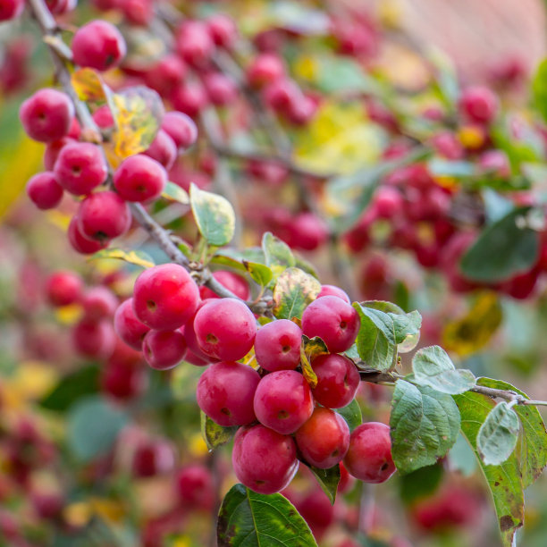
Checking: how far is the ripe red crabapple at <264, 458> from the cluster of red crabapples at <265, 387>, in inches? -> 0.9 inches.
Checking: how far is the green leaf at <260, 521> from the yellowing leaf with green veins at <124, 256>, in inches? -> 4.1 inches.
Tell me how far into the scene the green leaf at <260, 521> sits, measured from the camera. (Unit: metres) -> 0.339 metres.
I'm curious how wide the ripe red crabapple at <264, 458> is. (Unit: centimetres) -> 2.3 centimetres.
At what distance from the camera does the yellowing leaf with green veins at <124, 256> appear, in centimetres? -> 34.6 centimetres.
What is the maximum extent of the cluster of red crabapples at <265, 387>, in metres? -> 0.100 metres.
